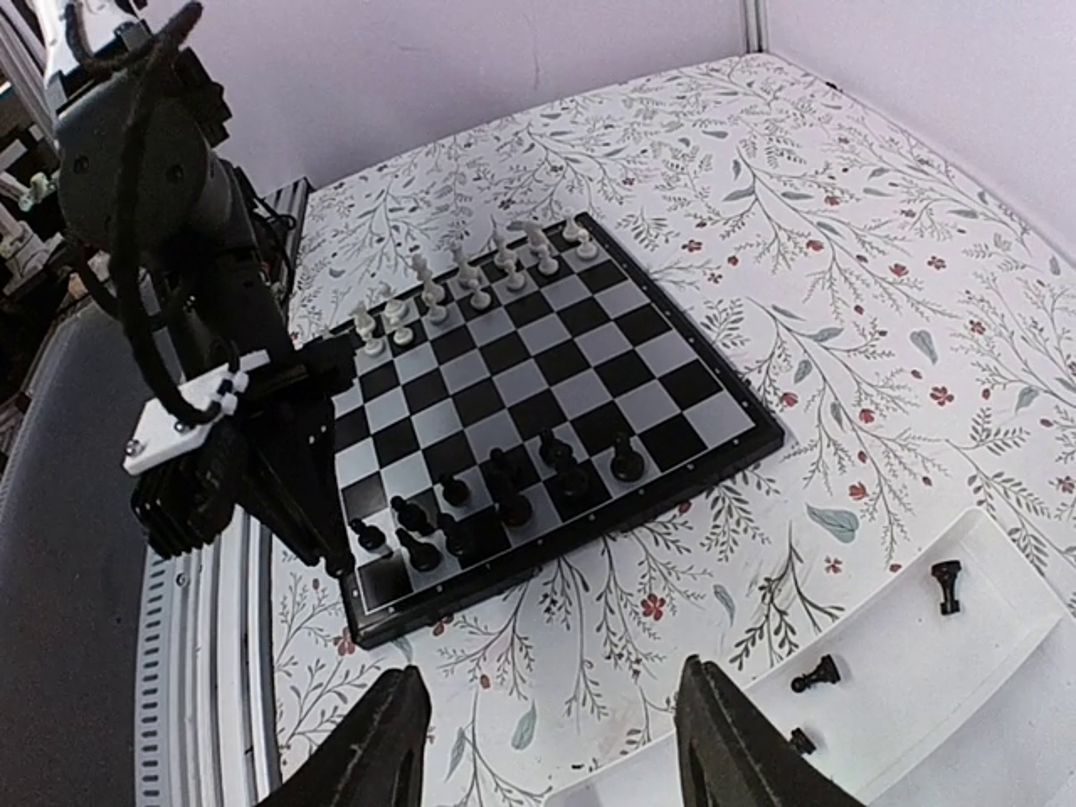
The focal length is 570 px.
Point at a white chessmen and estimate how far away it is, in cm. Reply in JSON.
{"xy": [574, 234], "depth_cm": 46.6}
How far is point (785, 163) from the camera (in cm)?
50.8
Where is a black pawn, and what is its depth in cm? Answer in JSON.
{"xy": [629, 463], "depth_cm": 31.9}
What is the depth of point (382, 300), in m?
0.516
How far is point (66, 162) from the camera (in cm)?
13.6
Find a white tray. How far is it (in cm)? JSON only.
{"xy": [913, 727], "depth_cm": 20.9}
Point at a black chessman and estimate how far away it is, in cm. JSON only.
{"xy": [412, 516], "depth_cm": 33.5}
